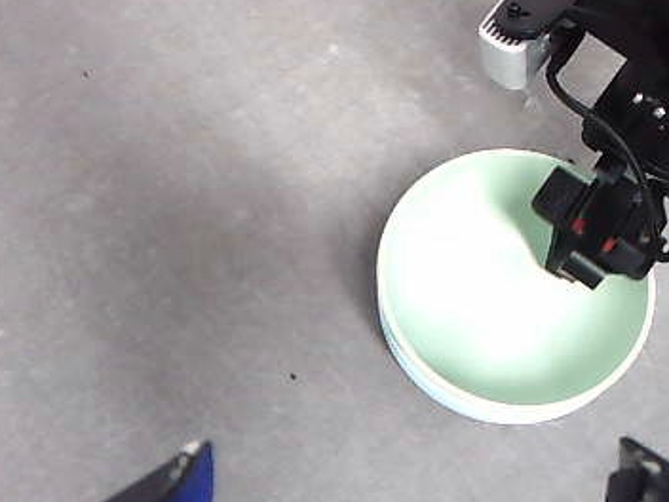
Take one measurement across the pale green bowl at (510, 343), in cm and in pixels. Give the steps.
Actual size ≈ 13.8 cm
Opposite edges: (422, 180), (586, 403)
Size in pixels = sqrt((586 - 422)^2 + (403 - 180)^2) = 277 px
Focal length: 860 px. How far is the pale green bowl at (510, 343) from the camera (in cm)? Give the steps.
Distance = focal length * actual size / size in pixels = 860 * 13.8 / 277 = 42.8 cm
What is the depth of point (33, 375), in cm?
48.3
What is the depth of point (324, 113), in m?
0.547
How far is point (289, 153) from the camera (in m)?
0.536
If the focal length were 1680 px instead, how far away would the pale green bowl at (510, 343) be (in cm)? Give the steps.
Distance = focal length * actual size / size in pixels = 1680 * 13.8 / 277 = 83.7 cm
